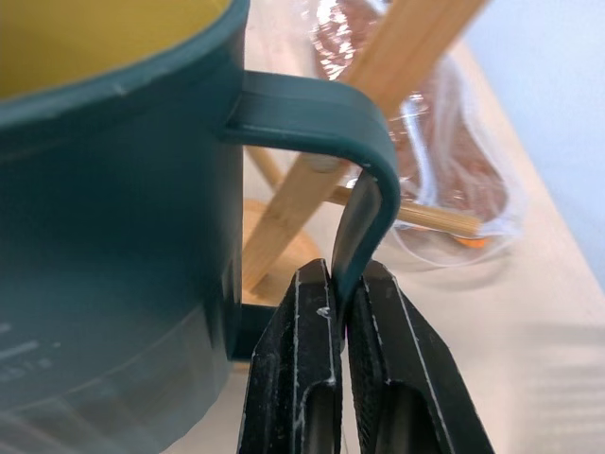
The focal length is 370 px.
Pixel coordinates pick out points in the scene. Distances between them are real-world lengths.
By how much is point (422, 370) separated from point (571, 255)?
1.410ft

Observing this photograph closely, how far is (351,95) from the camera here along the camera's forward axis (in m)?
0.067

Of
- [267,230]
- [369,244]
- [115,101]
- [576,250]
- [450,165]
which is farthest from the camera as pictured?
[576,250]

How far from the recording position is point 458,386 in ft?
0.197

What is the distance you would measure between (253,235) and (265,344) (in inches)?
4.15

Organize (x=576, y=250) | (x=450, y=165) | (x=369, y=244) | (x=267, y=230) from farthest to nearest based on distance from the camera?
(x=576, y=250) → (x=450, y=165) → (x=267, y=230) → (x=369, y=244)

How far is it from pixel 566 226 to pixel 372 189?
0.453 meters

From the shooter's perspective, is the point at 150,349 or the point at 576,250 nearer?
the point at 150,349

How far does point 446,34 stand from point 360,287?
6.3 cm

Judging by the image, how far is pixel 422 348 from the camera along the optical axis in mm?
64

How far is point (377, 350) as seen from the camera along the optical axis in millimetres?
64

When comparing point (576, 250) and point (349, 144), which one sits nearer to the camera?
point (349, 144)

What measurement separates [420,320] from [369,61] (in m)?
0.066

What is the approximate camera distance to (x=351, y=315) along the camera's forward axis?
0.078m

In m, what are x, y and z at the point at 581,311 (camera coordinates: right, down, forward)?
(0.279, 0.083, 0.361)

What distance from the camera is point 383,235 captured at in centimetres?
6.8

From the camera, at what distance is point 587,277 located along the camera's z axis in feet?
1.284

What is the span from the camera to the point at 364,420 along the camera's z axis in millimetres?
67

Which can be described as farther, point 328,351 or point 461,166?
point 461,166

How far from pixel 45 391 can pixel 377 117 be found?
0.079 m

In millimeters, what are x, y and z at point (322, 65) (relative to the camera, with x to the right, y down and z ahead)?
(24, -150, 345)

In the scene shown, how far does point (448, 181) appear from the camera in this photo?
10.58 inches

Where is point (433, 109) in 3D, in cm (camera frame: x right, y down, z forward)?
(10.5, -9.1, 28.6)
